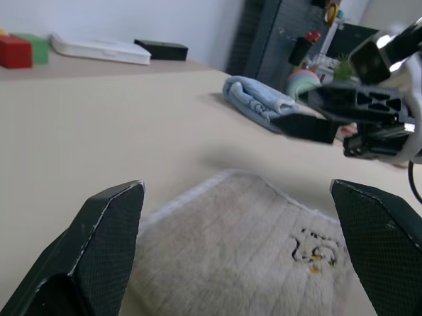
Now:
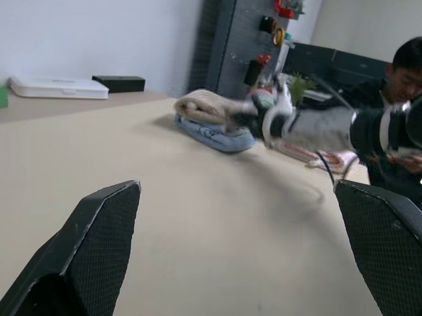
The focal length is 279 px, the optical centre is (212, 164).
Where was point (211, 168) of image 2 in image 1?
[263, 147]
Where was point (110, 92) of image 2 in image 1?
[152, 58]
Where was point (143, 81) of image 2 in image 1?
[186, 49]
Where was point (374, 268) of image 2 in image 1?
on the gripper
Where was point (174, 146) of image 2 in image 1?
[221, 119]
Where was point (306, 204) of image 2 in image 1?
hidden
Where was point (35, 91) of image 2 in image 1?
[76, 50]
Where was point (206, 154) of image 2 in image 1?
[256, 132]
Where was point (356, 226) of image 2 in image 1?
on the gripper
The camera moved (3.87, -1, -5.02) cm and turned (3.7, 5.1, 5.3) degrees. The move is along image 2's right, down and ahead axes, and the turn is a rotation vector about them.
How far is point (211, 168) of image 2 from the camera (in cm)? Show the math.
Same point in image 1: (263, 147)
Lens distortion: small
Without the rotation = (263, 147) rotated by (-3.7, -5.1, -5.3) degrees = (237, 162)
Parallax in x = 237 - 211 = 26 px
Pixels from centre = 237 - 212 = 25 px
Depth = (focal length * move right - pixels from centre * move ahead) / parallax = (279 * 3.87 - 25 * (-5.02)) / 26 = (1079.73 - (-125.5)) / 26 = 1205.23 / 26 = 46.4 cm
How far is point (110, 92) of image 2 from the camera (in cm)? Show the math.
Same point in image 1: (152, 58)
Lens distortion: small
Without the rotation = (152, 58) rotated by (-3.7, -5.1, -5.3) degrees = (118, 83)
Parallax in y = 83 - 92 = -9 px, too small to triangulate
Depth ≈ 77.4 cm
